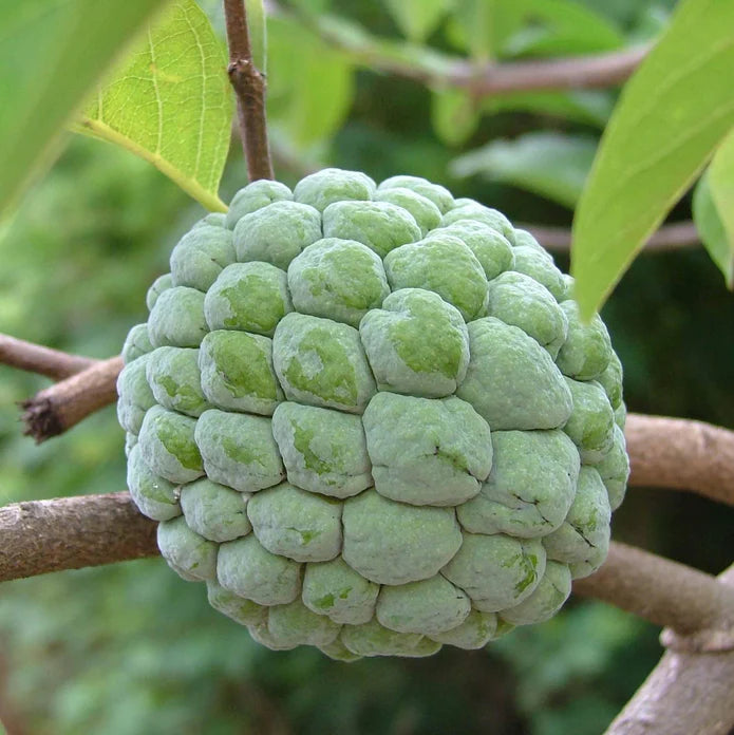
[request] Depth reading at the green leaf at pixel column 534, row 164 in centimetres? A rough figure will do. Just the number.
[reply] 44
[request] Please give distance of the green leaf at pixel column 534, row 164 from pixel column 15, row 567. Answer in centimetres. A rough figure will do. Just the number.
[reply] 25
[request] Depth estimate for pixel column 212, row 396, please. Answer in centimetres. A rough figure will do. Just the number.
[reply] 24
[request] What's the depth to pixel column 717, row 79 in centimetres? A rough figure will do. Just the number.
[reply] 22
[request] Taking depth into account, what's the distance between pixel column 717, row 79 and pixel column 212, row 396 in centimetres? A rough figure will do. Just the number.
[reply] 10
